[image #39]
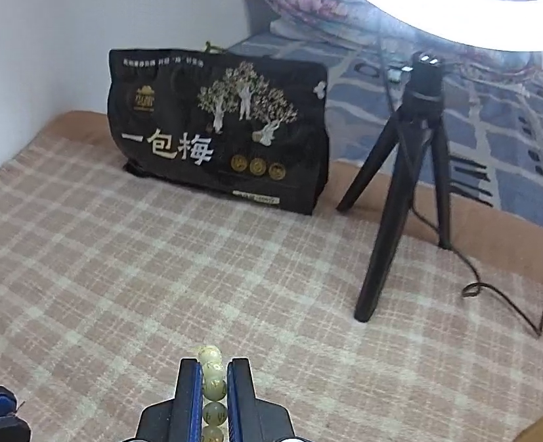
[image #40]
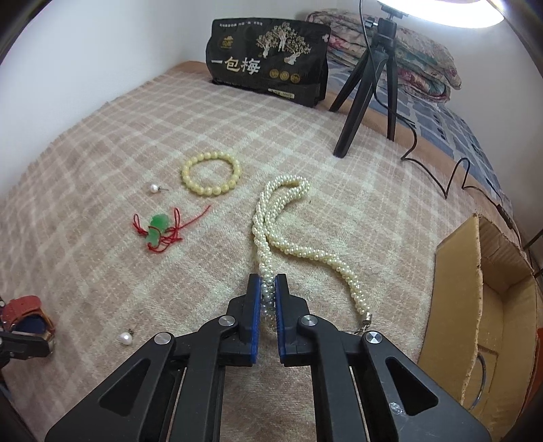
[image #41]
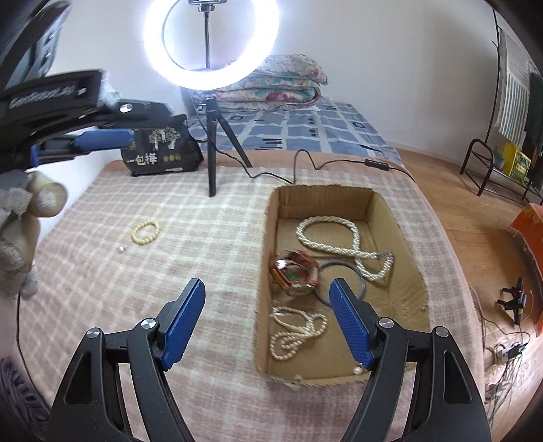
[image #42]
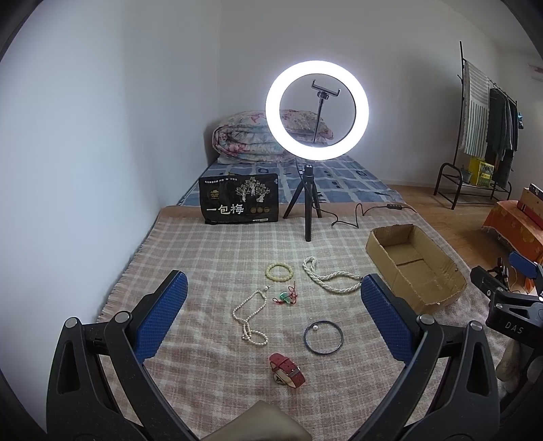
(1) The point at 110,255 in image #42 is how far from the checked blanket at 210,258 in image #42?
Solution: 10.2 inches
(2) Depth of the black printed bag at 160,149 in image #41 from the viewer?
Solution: 17.9 inches
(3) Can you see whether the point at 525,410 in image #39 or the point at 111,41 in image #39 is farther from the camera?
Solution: the point at 111,41 in image #39
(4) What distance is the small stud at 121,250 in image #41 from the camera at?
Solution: 12.1 inches
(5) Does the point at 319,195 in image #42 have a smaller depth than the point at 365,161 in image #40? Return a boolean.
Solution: false
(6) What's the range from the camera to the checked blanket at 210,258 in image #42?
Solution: 19.1 inches
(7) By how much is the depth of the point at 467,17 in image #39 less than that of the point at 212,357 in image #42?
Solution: 2.4 inches
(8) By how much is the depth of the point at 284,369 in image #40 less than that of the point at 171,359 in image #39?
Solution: 6.4 inches
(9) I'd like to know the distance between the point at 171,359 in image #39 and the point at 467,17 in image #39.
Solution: 11.9 inches
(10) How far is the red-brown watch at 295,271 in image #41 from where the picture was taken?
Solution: 10.4 inches
